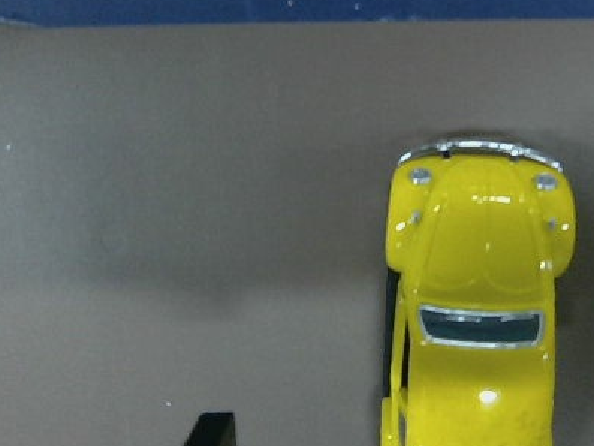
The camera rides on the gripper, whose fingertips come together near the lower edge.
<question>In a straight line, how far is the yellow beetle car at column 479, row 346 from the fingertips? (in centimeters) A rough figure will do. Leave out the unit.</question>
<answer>2</answer>
